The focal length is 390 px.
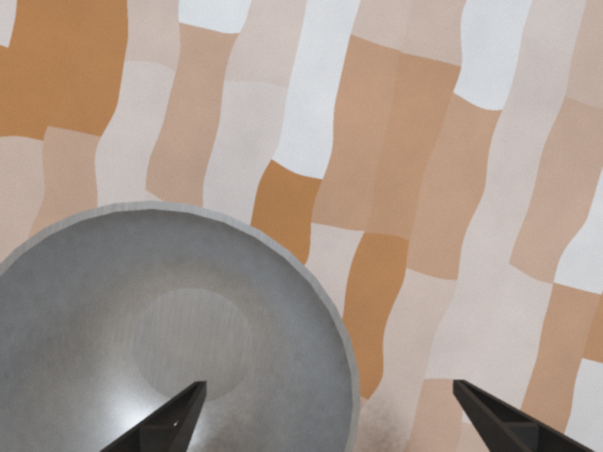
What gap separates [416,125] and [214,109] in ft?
0.322

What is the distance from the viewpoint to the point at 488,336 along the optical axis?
0.204m

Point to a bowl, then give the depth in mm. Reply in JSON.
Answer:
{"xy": [166, 328], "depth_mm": 197}

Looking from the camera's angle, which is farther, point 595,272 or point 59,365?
point 595,272

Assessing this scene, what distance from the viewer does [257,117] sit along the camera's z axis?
19.0 cm

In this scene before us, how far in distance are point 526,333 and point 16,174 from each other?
0.877 ft

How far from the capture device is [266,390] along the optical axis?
0.649ft

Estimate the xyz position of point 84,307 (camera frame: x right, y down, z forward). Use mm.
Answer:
(-101, 38, 183)

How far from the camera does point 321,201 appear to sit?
0.195 m

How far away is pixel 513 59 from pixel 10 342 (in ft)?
0.840

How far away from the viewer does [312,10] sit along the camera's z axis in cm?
18.5

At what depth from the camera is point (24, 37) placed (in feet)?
0.604

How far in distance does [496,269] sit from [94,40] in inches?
8.85

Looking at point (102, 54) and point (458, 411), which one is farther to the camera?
point (458, 411)

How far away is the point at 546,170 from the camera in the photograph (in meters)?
0.195

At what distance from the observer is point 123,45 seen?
7.29 inches

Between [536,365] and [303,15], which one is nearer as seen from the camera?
[303,15]

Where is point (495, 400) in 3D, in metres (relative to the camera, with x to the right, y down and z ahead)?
(0.048, 0.044, 0.099)
